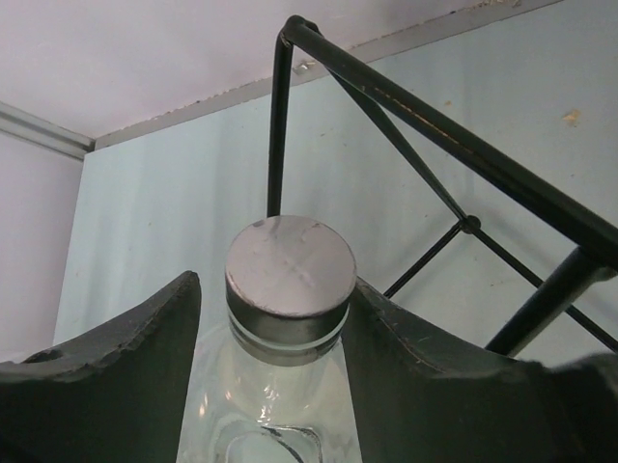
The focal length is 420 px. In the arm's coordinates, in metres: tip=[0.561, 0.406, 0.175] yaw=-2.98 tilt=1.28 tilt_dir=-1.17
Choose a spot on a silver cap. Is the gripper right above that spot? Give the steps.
Silver cap: at (290, 262)
Where the gripper would land: (420, 318)
Error right in the image ≈ 0.035 m (measured parallel to the ground, though from here the point appears left of the landing spot)
Error up in the image ≈ -0.005 m (measured parallel to the ground, though from here the point appears above the landing spot)
Image right, in the arm's axes = (cos(yaw), sin(yaw)) = (cos(-2.98), sin(-2.98)) = (-0.987, -0.161)
Image up, in the arm's axes = (-sin(yaw), cos(yaw)) = (0.161, -0.987)
Move = error right × image right + error up × image up = 0.035 × (-0.987, -0.161) + (-0.005) × (0.161, -0.987) = (-0.035, -0.001) m
Target = tip + move = (0.561, 0.406) + (-0.035, -0.001) = (0.526, 0.405) m
Length of the move = √((-0.035)² + (-0.001)²) = 0.035 m
Lined up (within 0.02 m)? 0.035 ≥ 0.02, so no
